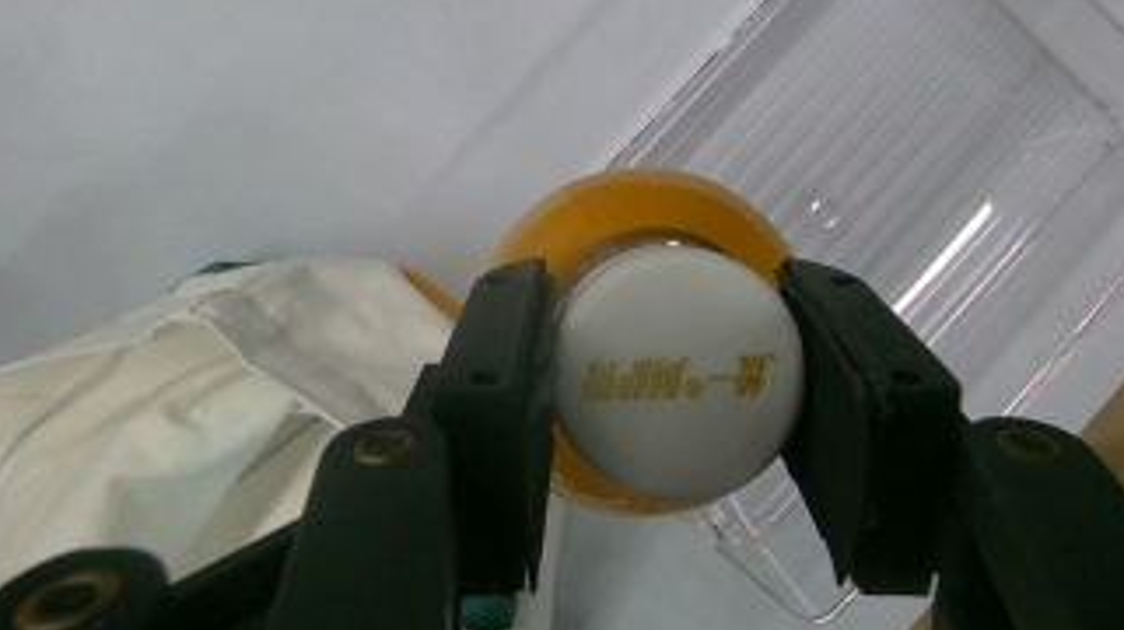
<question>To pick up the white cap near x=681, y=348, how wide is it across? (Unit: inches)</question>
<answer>1.1 in wide.</answer>
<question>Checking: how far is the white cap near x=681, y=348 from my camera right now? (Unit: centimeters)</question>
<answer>That's 9.1 cm.</answer>
